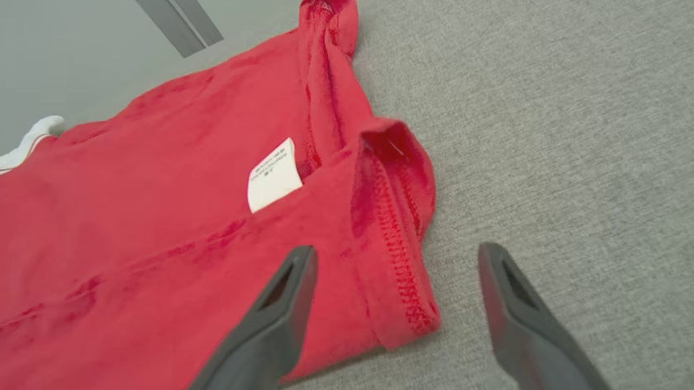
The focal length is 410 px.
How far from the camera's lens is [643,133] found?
0.148 m

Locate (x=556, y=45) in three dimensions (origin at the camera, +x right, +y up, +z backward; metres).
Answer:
(0.103, 0.074, -0.195)

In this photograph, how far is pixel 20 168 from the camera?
317mm

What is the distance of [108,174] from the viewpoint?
265 millimetres

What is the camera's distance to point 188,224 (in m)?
0.210

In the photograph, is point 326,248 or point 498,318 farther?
point 326,248

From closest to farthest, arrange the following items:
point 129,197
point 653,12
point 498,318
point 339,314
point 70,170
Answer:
point 498,318
point 339,314
point 653,12
point 129,197
point 70,170

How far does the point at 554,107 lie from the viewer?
0.561 feet

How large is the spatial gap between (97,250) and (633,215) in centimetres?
25.1

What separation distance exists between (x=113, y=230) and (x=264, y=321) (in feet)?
0.602

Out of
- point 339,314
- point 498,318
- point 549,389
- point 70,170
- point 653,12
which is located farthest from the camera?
point 70,170

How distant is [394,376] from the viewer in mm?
132

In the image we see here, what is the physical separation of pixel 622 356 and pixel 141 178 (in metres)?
0.254

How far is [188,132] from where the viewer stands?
261mm

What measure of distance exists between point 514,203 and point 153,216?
183 mm

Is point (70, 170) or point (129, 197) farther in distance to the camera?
point (70, 170)

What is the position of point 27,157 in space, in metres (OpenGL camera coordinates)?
(-0.247, 0.029, -0.330)

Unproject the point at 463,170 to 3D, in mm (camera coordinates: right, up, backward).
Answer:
(49, 10, -169)

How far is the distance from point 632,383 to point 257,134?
0.205 metres

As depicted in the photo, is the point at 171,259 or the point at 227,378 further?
the point at 171,259

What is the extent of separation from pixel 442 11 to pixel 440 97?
0.084m

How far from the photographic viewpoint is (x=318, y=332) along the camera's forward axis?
13.9cm

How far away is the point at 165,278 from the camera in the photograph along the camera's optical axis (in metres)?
0.188
